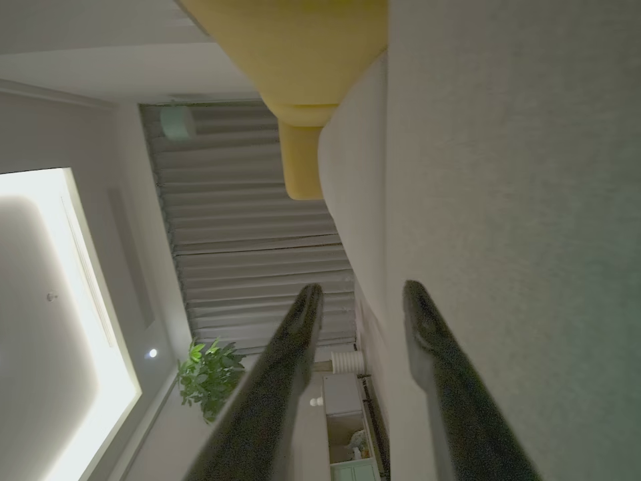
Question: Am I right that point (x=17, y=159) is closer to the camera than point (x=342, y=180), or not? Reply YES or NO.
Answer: NO

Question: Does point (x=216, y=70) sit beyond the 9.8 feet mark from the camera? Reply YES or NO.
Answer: NO

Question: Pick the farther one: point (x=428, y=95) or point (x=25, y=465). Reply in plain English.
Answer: Of the pair point (x=428, y=95) and point (x=25, y=465), the one farther out is point (x=25, y=465).

